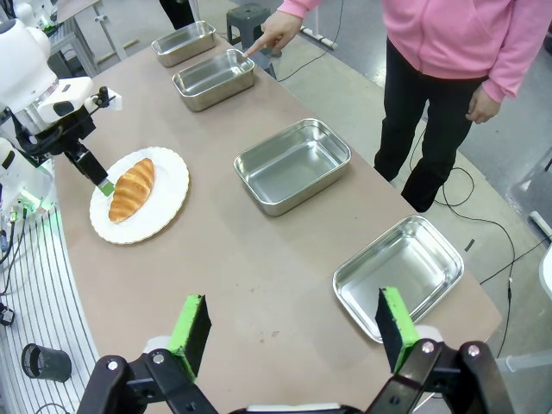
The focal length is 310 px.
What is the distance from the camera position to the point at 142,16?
2.754 metres

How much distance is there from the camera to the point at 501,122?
1715 mm

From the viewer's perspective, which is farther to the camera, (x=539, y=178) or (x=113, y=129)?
(x=539, y=178)

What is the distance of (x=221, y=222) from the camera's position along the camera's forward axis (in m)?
0.541

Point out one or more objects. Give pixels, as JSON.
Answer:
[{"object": "container", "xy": [214, 79]}]

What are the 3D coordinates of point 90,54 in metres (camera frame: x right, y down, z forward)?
(-1.603, -1.362, 2.094)

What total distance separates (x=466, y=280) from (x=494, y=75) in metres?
0.516

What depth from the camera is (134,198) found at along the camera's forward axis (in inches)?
21.77

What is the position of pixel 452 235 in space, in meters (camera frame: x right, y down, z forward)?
(0.883, 0.114, 1.393)

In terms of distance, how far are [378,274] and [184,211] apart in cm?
35.8

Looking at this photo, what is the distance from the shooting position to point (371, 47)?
7.273ft

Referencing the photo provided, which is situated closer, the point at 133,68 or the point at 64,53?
the point at 133,68

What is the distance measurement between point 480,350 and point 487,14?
2.298 feet

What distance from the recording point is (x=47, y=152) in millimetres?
385

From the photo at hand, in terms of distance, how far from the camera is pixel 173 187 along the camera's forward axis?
57.7 cm

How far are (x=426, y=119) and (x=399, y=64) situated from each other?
43.77 inches

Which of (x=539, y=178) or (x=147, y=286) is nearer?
(x=147, y=286)

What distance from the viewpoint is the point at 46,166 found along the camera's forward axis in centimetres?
80.9
